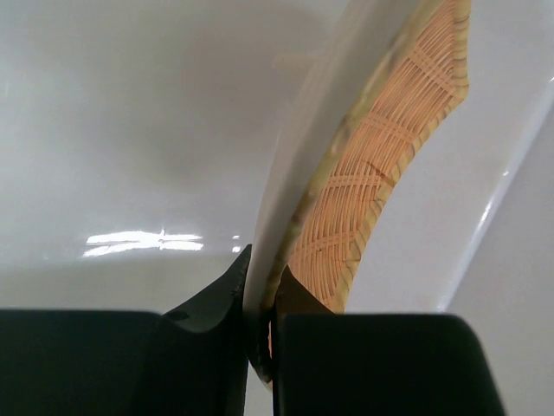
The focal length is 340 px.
what is distance of the spot at pixel (327, 251) to the camera

16.9 centimetres

What's the camera's distance to the spot at pixel (245, 234)?

25.6 centimetres

Taking depth into account, what's the distance between the spot at pixel (404, 265) and the spot at pixel (245, 234)?

13.9 centimetres

Which one is less deep in the scene, the spot at pixel (105, 192) or the spot at pixel (349, 94)?

the spot at pixel (349, 94)

Figure out whether the spot at pixel (315, 264) or the spot at pixel (368, 279) is nearer the camera.

the spot at pixel (315, 264)

What depth does the camera see the spot at pixel (404, 265) at?

28.8 centimetres

